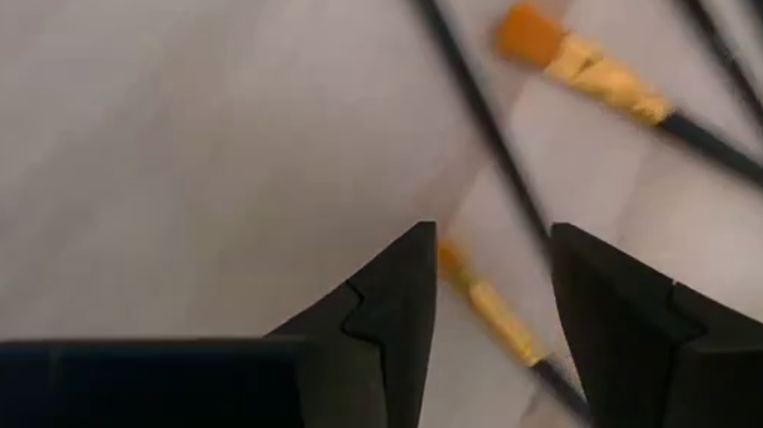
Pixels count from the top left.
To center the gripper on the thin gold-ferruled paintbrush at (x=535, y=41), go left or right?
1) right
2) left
1)
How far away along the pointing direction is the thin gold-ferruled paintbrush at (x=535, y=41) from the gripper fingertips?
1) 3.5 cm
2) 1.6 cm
1)
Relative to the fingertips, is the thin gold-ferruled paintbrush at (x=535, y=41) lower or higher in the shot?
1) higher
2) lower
1)
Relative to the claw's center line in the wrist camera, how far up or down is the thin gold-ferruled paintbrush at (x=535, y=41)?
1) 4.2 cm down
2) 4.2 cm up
2)
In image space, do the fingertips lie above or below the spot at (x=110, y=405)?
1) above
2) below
1)
